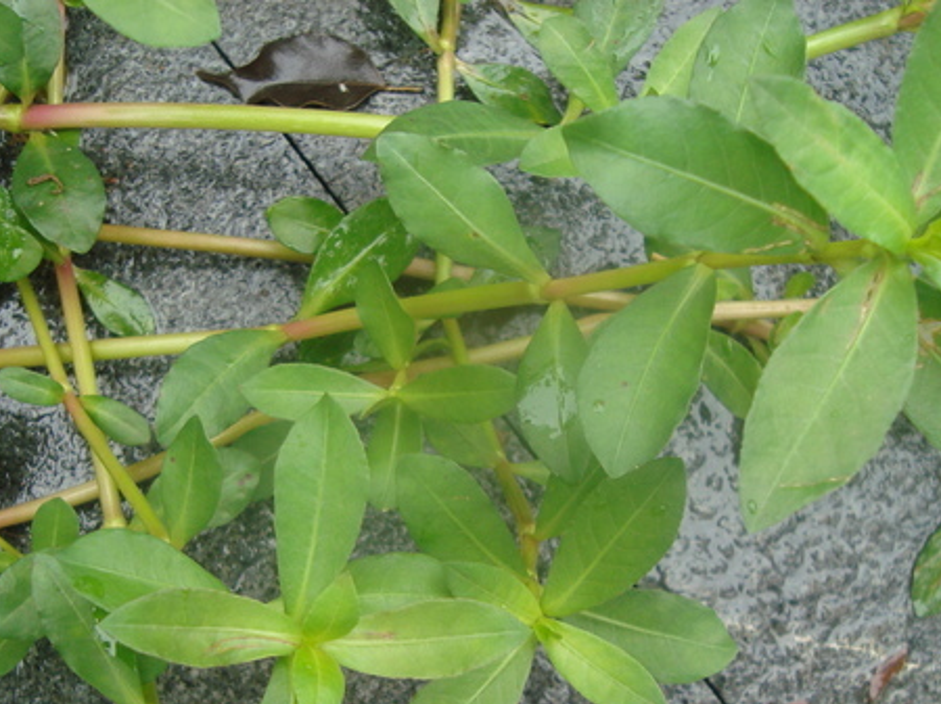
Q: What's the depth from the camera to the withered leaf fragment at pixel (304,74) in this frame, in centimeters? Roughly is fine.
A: 42 cm
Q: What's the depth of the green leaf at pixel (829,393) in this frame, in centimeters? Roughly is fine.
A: 30 cm
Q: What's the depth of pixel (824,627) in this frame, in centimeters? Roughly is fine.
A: 42 cm
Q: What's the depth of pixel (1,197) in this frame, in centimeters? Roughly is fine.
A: 39 cm
